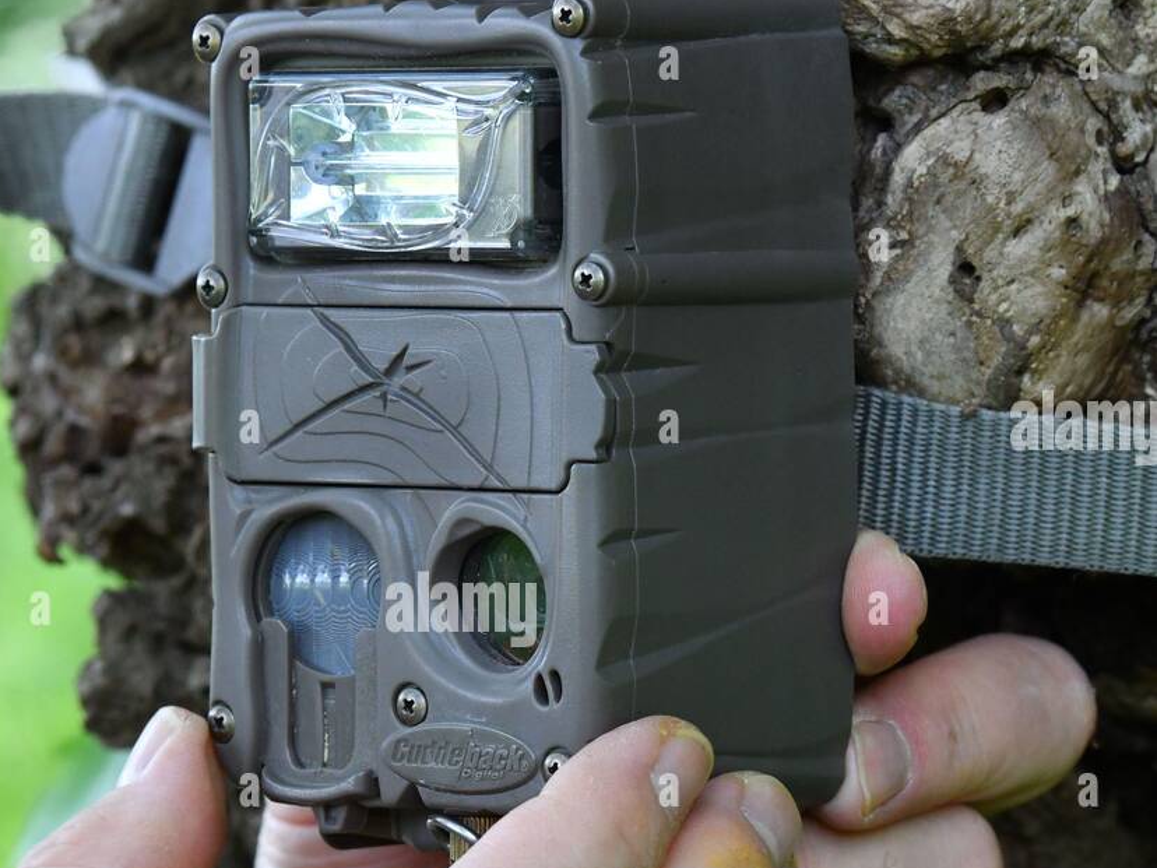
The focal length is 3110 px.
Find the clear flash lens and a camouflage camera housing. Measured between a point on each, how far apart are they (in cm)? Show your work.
Clear flash lens: at (404, 165), depth ~ 47.3 cm
Camouflage camera housing: at (549, 410), depth ~ 46.0 cm
Difference in the image plane ~ 4.4 cm
Depth difference = 47.3 - 46.0 = 1.3 cm
Straight-line distance = sqrt(difference in the image plane**2 + depth difference**2) = sqrt(4.4**2 + 1.3**2) = 4.6 cm
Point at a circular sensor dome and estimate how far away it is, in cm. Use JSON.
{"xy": [323, 590], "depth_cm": 49.3}
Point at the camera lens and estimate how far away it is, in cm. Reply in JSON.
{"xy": [503, 596], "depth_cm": 47.5}
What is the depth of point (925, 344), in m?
0.506
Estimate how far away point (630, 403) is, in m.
0.458
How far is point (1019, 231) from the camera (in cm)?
50.0
